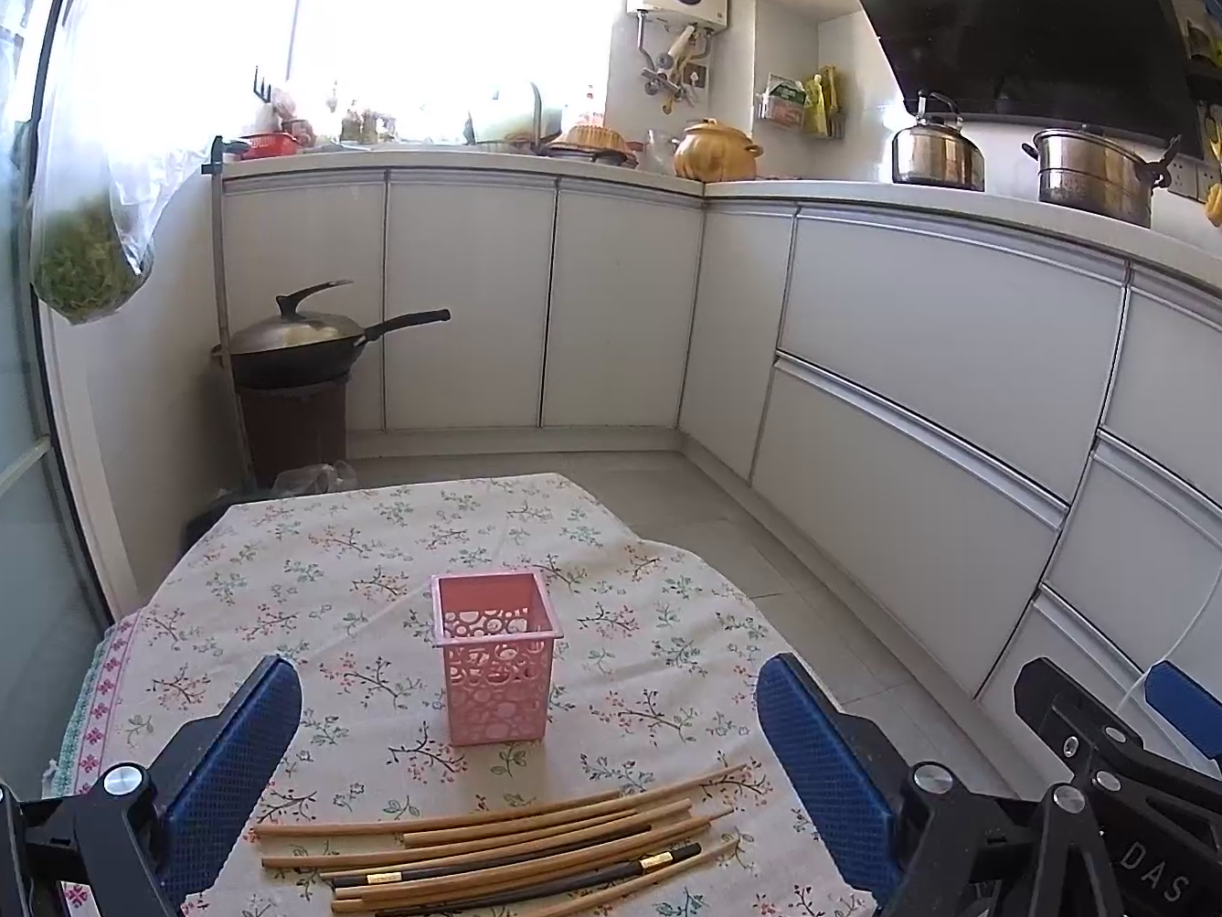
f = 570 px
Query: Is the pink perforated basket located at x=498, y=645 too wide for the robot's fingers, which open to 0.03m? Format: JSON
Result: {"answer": true}
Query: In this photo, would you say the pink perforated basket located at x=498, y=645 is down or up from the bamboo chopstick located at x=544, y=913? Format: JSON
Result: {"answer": "up"}
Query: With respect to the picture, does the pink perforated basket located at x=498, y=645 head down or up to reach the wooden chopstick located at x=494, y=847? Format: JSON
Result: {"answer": "down"}
